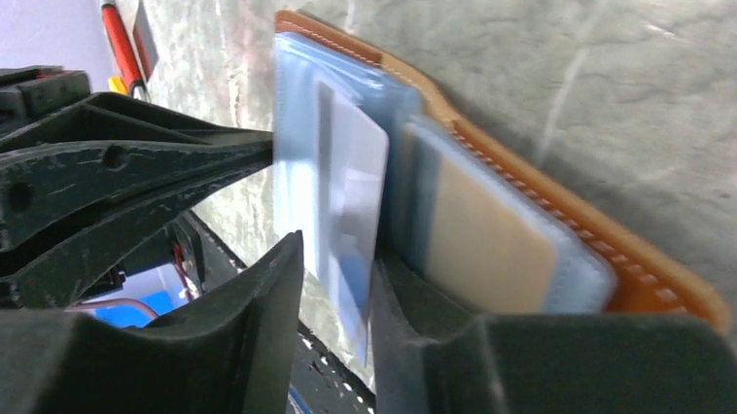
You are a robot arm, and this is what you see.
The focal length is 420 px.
Is 50 millimeters more than the distance from the fingertips to the card holder seen at (x=659, y=288)? Answer yes or no.

No.

